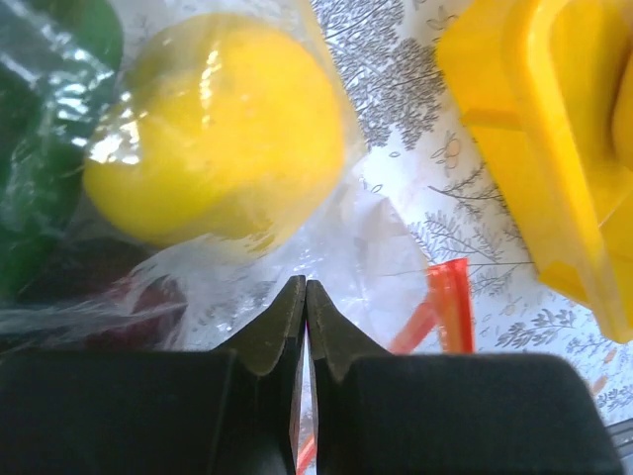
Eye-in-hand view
### Is distance camera to the yellow fruit located at (218, 130) smaller than 0.2 m? (yes/no)
Yes.

### Looking at this photo, what's the depth of point (214, 307), in m?
0.175

### Looking at this photo, what's the depth of point (518, 245), in m?
0.271

### What's the z-distance of point (376, 258) from the camera, in m?
0.200

### So which is further, point (508, 138) or point (433, 212)?
point (433, 212)

### farther from camera: point (360, 242) or point (256, 333)?
point (360, 242)

